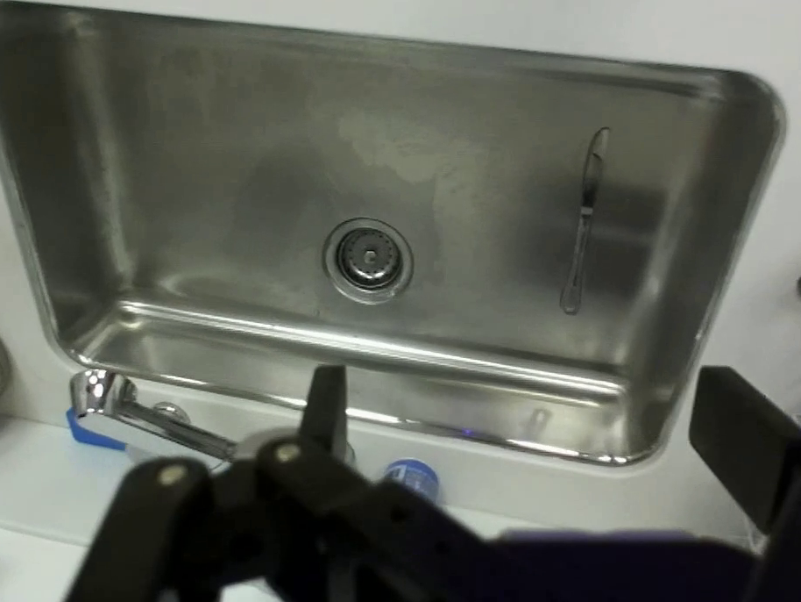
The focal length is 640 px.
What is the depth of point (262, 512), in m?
0.112
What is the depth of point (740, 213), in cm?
56.4
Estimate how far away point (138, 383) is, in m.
0.773
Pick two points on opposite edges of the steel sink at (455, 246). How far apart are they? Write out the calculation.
Real size ≈ 73.1 cm
Endpoints: (9, 203), (731, 274)
Size in pixels = √((731 - 9)² + (274 - 203)²) = 725 px
